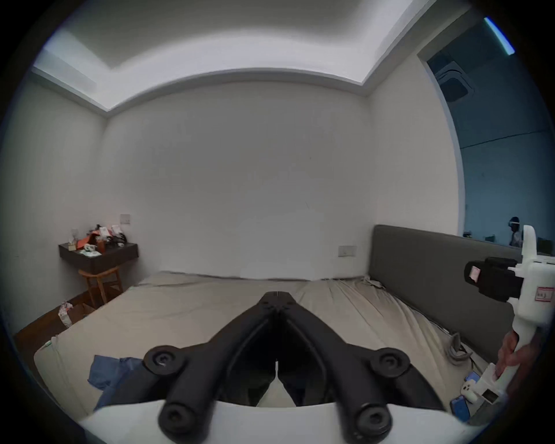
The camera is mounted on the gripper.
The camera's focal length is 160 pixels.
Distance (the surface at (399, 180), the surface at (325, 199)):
0.6 m
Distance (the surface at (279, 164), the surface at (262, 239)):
0.6 m
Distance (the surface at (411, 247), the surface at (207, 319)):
1.3 m
